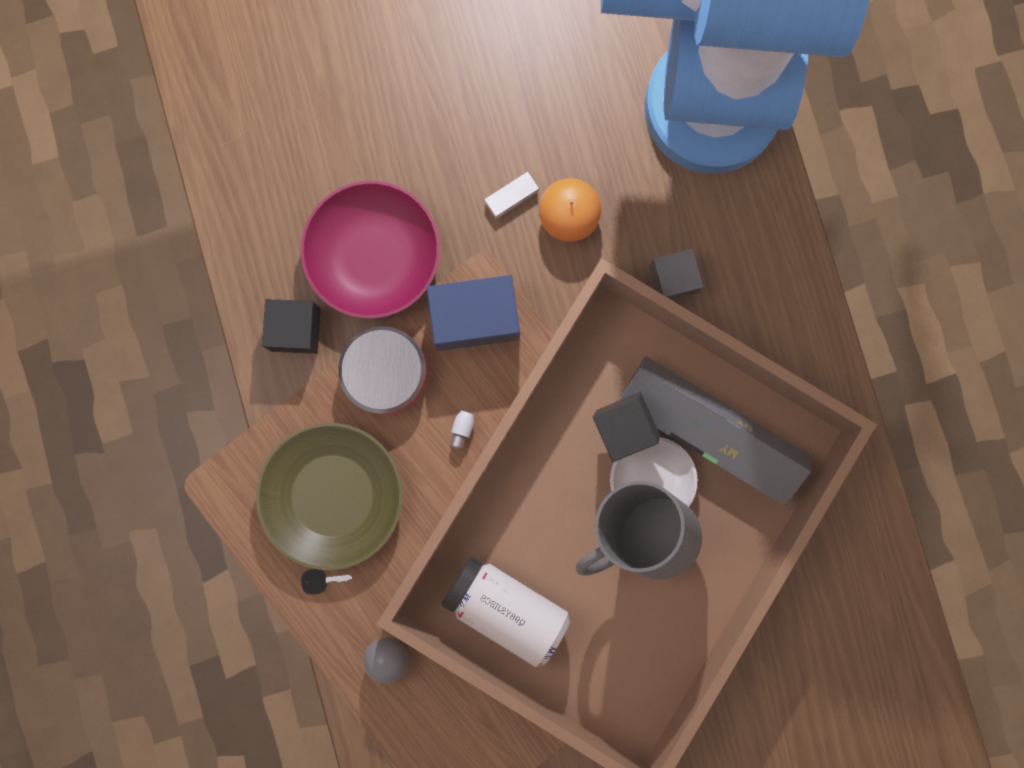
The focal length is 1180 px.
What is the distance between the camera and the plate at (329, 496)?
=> about 116.9 centimeters
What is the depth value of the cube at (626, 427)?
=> about 109.4 centimeters
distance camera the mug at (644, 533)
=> about 113.6 centimeters
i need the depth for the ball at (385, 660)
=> about 111.8 centimeters
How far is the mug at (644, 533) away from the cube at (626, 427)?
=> about 11.4 centimeters
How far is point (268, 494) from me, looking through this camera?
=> about 115.5 centimeters
